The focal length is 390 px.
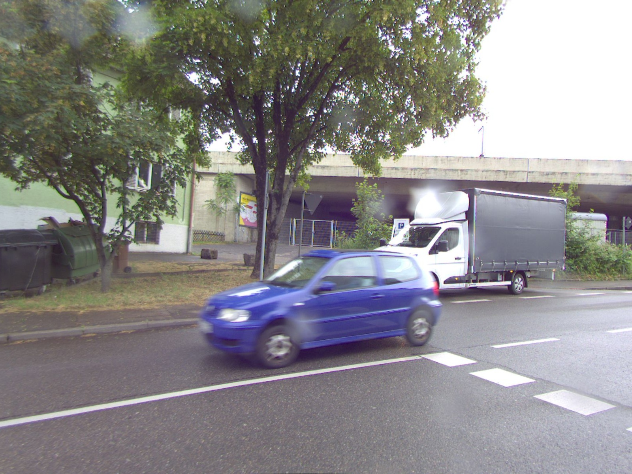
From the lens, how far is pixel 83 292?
29.4 feet

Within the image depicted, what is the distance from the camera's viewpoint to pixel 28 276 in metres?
8.41

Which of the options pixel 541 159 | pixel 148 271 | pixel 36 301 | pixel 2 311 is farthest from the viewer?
pixel 541 159

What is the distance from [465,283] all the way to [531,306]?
2.41 m

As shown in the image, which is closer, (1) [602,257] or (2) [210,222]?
(1) [602,257]

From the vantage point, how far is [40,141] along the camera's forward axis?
6.37 m

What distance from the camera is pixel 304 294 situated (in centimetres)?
518

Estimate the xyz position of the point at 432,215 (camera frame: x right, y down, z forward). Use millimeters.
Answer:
(3609, -635, 12121)

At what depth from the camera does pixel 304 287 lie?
17.5 feet

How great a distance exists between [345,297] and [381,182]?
94.9 ft

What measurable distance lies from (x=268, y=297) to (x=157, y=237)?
14.0 meters

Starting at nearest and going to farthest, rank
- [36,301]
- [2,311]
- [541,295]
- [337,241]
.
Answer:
[2,311]
[36,301]
[541,295]
[337,241]

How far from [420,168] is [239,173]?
1482 centimetres

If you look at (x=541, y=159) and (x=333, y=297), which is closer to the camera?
(x=333, y=297)

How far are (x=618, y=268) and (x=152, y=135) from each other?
21.6 metres

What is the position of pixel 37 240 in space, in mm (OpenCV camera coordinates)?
(-6114, 81, 8416)

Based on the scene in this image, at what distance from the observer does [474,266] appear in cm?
1211

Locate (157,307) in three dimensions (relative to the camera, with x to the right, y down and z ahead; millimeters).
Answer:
(-3383, 1439, 8223)

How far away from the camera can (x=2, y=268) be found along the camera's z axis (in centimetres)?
793

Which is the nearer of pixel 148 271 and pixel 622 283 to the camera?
pixel 148 271

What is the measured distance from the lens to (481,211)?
12.1 m

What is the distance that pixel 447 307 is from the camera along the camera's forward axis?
20.8ft

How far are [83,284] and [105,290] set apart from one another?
2.66 feet
